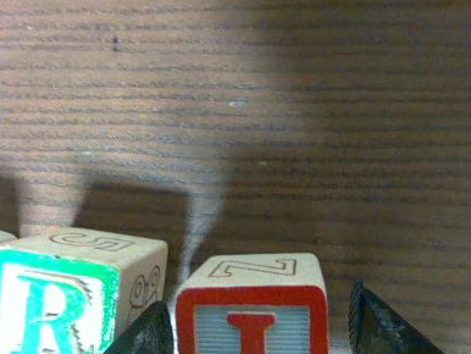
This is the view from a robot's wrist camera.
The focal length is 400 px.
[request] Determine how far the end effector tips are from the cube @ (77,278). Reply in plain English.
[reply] The cube @ (77,278) lies roughly 4.1 cm from the fingertips.
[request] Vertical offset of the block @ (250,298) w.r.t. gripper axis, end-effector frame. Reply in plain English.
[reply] To bring the jaws onto the block @ (250,298) vertically in the wrist view, the gripper should travel 1.8 cm up.
